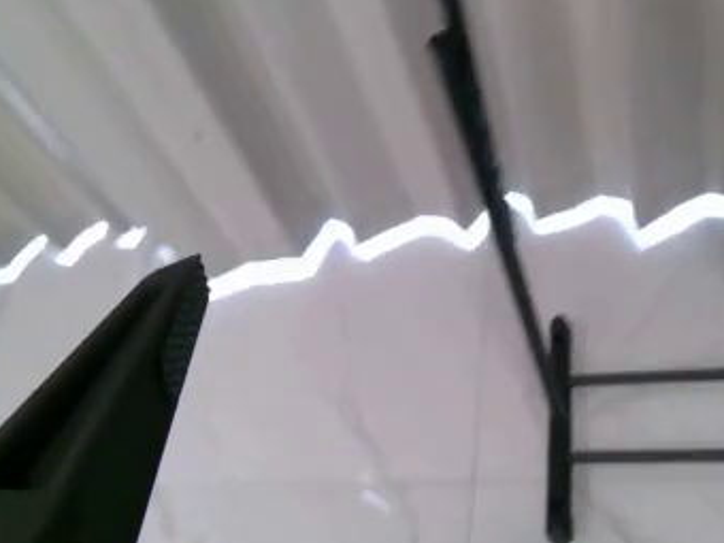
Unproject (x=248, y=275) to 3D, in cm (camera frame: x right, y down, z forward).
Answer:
(-23.6, 1.0, 149.4)

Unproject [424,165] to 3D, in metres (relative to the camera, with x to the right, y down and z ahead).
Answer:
(0.124, -0.202, 1.319)

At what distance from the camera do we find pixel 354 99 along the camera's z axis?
1220 millimetres

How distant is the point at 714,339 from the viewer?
42.36 inches

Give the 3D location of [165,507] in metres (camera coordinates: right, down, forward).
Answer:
(-0.341, 0.416, 1.225)

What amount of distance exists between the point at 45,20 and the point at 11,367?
0.75 metres

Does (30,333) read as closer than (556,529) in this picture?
No

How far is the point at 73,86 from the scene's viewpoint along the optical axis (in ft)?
4.25

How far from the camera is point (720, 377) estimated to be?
1.03 m

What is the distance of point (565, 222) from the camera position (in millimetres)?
1305

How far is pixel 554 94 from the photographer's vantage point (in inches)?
48.07

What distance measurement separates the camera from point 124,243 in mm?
1614

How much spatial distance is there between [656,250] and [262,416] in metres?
0.78

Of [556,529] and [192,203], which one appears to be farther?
[192,203]

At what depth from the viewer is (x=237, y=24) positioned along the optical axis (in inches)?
46.07

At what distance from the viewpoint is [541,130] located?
1.27 metres

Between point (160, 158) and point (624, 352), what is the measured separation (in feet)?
3.09

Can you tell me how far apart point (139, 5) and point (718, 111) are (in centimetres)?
95.2

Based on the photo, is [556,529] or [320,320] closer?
[556,529]

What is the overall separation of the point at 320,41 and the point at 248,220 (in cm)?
46.1

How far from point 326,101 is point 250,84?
0.14 metres
